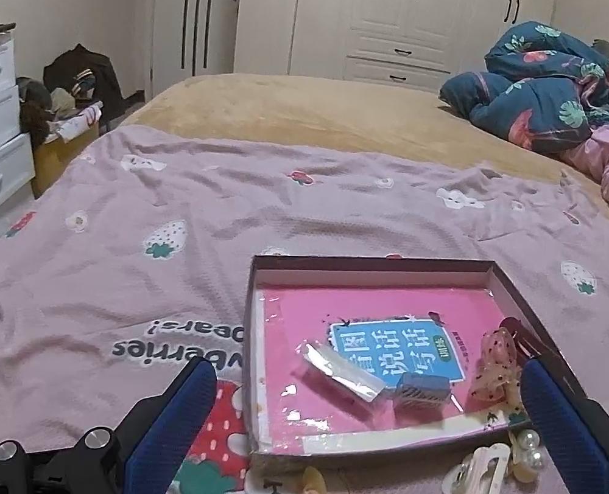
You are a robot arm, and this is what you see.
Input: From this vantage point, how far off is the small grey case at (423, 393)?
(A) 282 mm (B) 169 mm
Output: A
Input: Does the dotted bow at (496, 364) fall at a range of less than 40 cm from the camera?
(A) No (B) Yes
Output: B
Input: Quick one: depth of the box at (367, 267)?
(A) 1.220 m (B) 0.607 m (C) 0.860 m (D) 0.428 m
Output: D
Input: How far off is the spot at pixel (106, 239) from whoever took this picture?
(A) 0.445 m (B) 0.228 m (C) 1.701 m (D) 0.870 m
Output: A
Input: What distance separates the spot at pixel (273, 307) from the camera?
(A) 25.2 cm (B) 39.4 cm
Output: B
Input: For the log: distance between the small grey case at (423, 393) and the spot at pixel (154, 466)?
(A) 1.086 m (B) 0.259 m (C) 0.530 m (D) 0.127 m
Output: B
